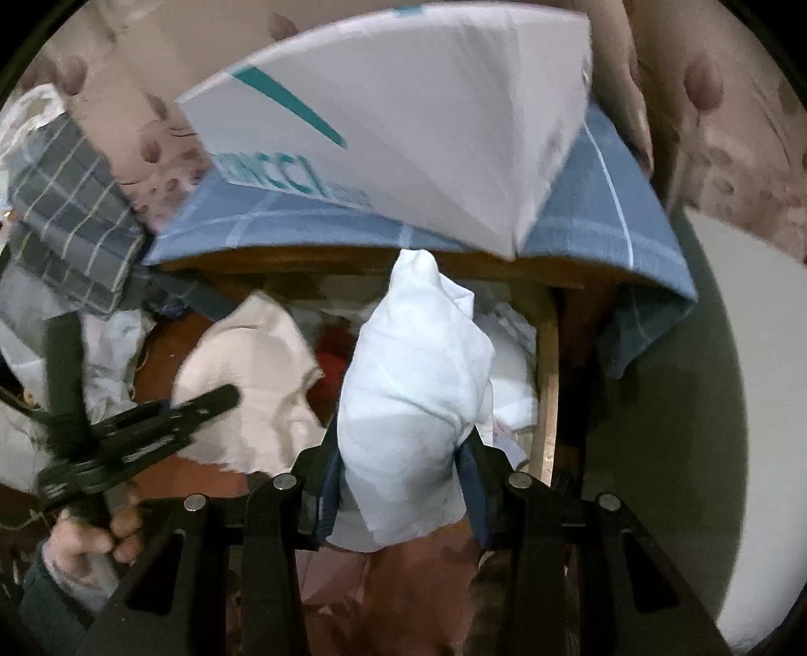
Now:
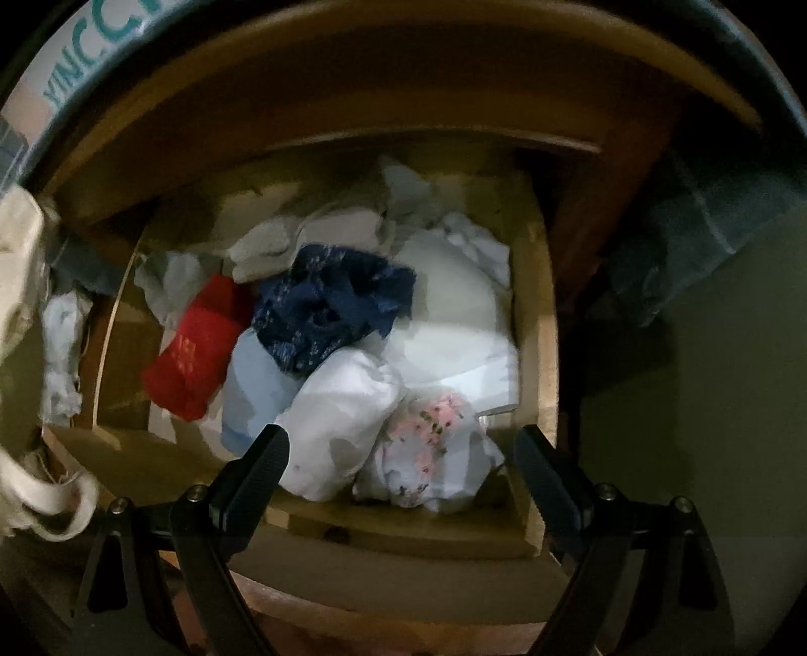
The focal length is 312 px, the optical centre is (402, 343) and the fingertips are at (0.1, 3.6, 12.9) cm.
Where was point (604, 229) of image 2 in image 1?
[591, 322]
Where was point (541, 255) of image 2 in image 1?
[554, 338]
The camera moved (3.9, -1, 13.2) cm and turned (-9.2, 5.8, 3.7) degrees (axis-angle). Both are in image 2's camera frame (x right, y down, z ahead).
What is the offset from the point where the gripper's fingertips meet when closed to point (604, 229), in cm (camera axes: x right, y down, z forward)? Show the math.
Match in image 1: (591, 322)
Lens distortion: significant, but it mostly cancels in the depth
Corrected for the turn = (591, 322) rotated by (9.2, -5.8, -3.7) degrees = (551, 262)
Disparity in x = 551 − 604 = -53 px
Pixels from centre = 551 − 402 = 149 px
Depth = (focal length × move right − pixels from centre × move ahead) ÷ disparity = (312 × 3.9 − 149 × 13.2) ÷ (-53) = (1216.8 − 1966.8) ÷ (-53) = -750 ÷ (-53) = 14.2 cm
Right of the camera ≈ 11.5 cm
Down from the camera ≈ -6.5 cm
From the fingertips = (right, down, depth) − fingertips = (11.5, -6.5, 14.2) − (0.1, 3.6, 12.9) = (11.4, -10.1, 1.3) cm
Between the fingers? no
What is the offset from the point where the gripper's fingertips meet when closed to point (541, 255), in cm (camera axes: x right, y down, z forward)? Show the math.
Match in image 1: (554, 338)
Lens distortion: too large to triangulate
Estimated depth ≈ 15.9 cm
Right of the camera ≈ 7.9 cm
Down from the camera ≈ -5.0 cm
From the fingertips = (right, down, depth) − fingertips = (7.9, -5.0, 15.9) − (0.1, 3.6, 12.9) = (7.8, -8.6, 3.0) cm
Between the fingers? no
